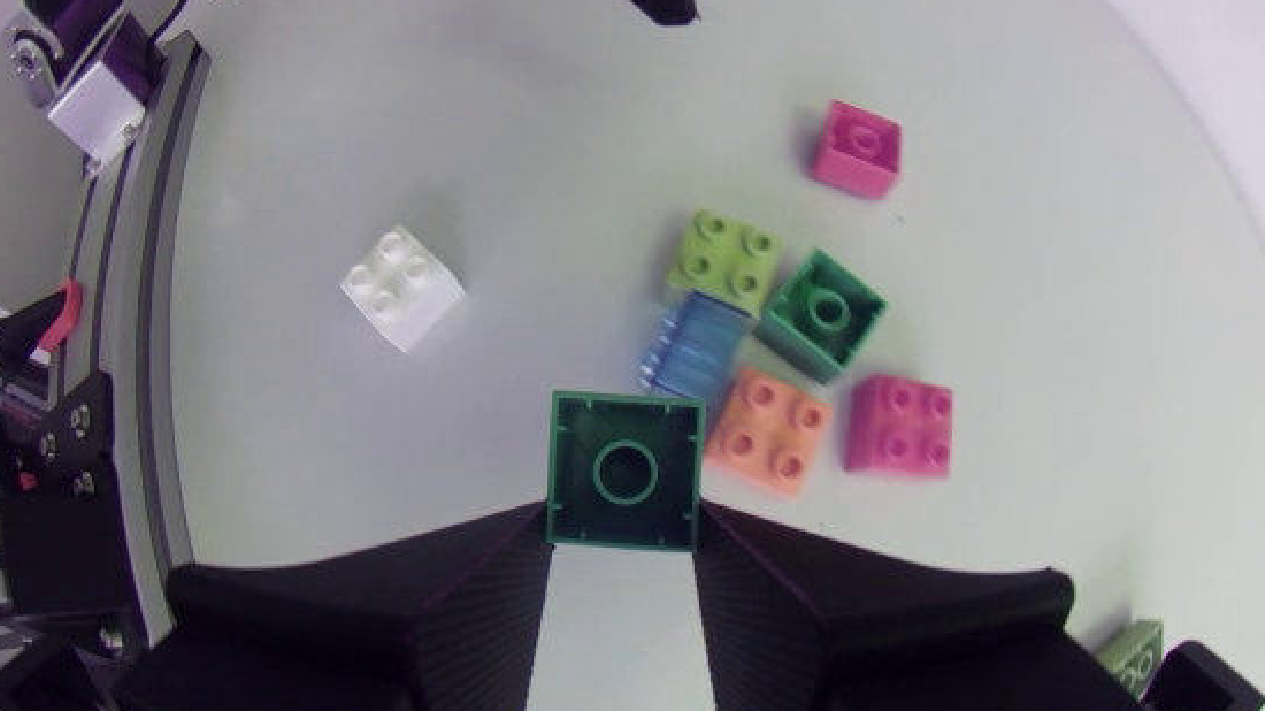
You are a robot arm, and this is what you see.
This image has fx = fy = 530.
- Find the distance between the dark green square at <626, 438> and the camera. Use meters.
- Roughly 0.108 m from the viewpoint.
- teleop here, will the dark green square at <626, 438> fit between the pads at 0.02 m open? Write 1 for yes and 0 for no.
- 0
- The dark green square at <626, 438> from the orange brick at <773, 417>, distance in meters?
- Around 0.060 m, point to point.
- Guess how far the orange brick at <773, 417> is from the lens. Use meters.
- Somewhere near 0.150 m.
